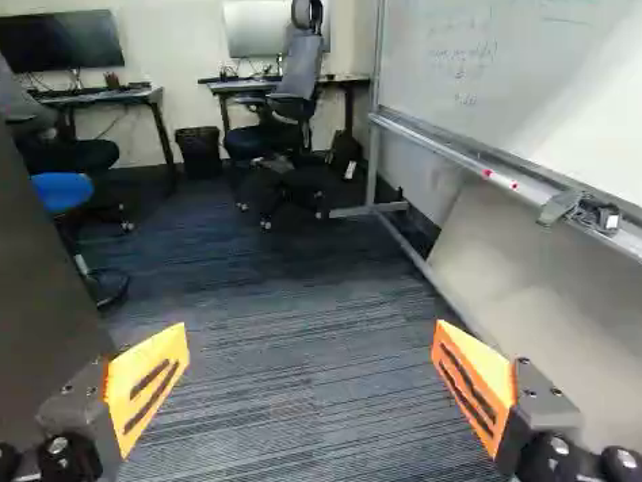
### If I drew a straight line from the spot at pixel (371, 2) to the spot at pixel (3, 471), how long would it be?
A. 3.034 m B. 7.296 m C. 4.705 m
A

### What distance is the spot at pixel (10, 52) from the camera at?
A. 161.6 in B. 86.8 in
B

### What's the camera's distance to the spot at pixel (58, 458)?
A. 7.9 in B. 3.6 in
B

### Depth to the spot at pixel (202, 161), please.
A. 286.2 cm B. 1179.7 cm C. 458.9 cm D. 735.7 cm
A

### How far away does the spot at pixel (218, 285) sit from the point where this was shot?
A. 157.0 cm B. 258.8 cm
A

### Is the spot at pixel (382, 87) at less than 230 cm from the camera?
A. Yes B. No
A

